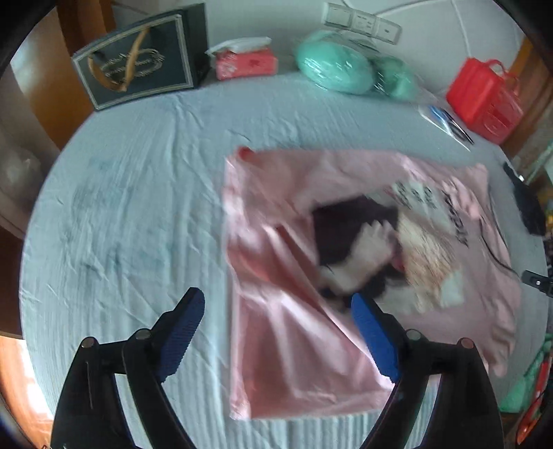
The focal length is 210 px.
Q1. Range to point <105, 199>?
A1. 22.0 centimetres

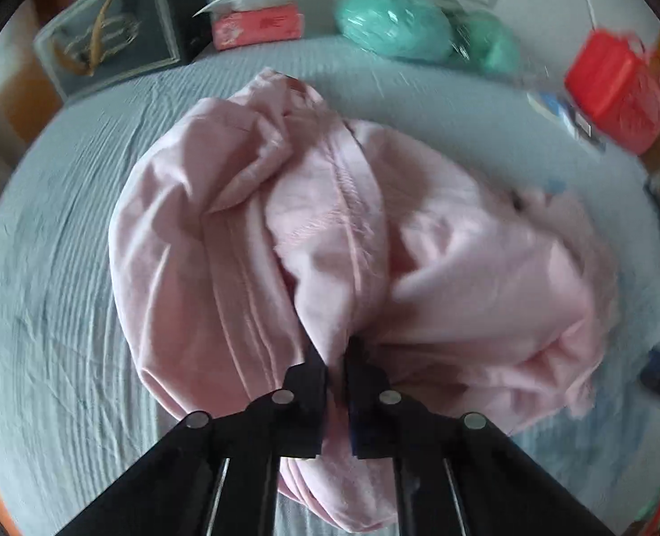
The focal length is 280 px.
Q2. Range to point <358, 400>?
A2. 7.7 centimetres

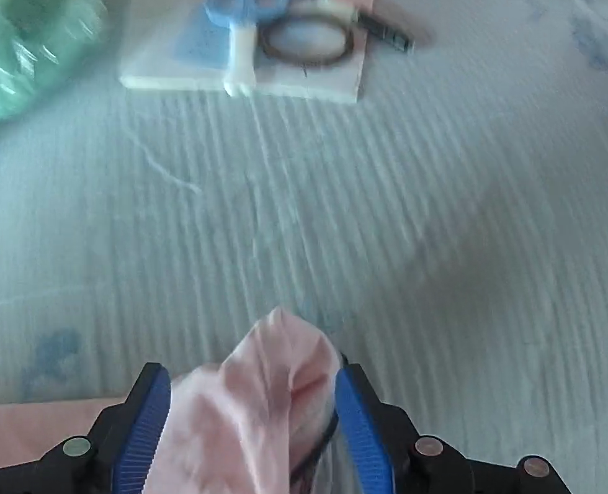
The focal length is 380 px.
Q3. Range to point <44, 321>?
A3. 20.2 centimetres

